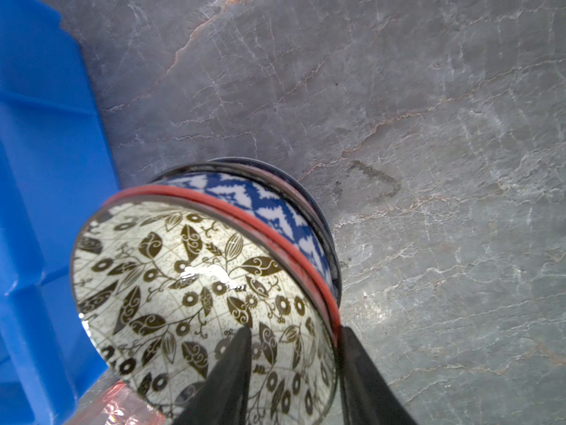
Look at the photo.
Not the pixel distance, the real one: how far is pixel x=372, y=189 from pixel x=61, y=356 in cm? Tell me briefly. Going straight from pixel x=372, y=189 to pixel x=61, y=356 covers 21.2 cm.
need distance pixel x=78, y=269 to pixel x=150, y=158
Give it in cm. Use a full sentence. A string stretched from pixel x=78, y=269 to pixel x=150, y=158 would measure 11.8 cm.
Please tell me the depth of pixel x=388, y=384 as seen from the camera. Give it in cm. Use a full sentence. The distance between the camera and pixel x=388, y=384 comes out to 21.0 cm.
